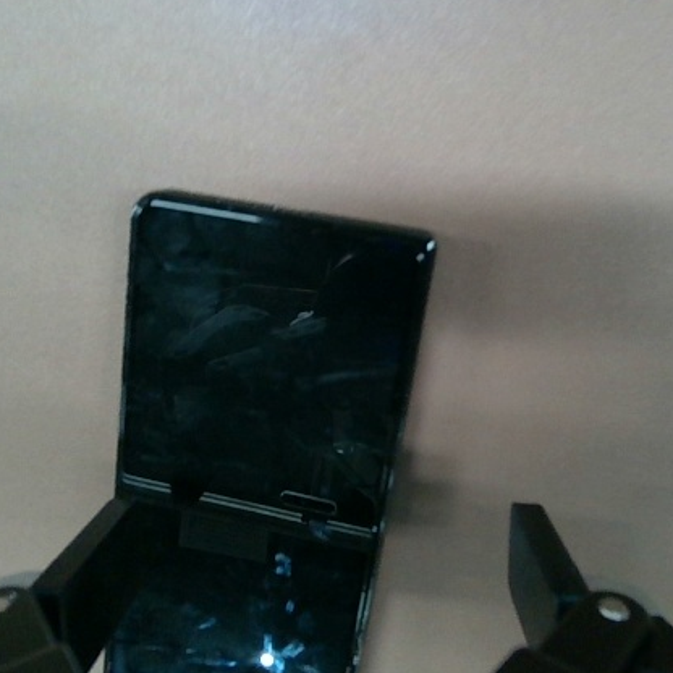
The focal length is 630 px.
Query: distance left right from fingers to the small black phone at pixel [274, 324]? I need it in centimeters.
Result: left 1.2
Query: Tell me the distance between the camera and the small black phone. I need it in centimeters. Number only.
Result: 14.7
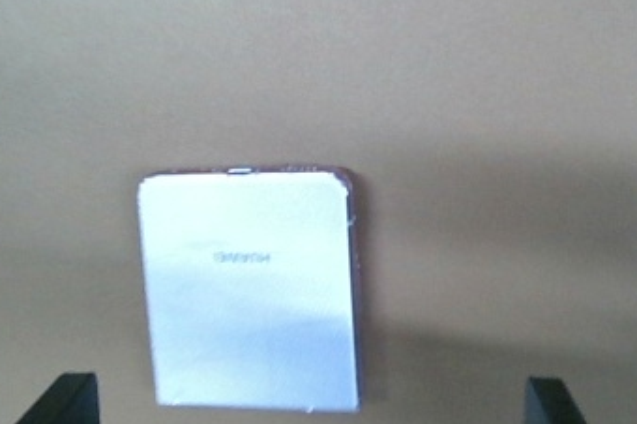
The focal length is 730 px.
Query: distance left right from fingers to the phone? I need it in centimeters.
Result: left 3.0
Query: Tell me the distance between the camera and the phone. I need it in centimeters. Number only.
Result: 25.2
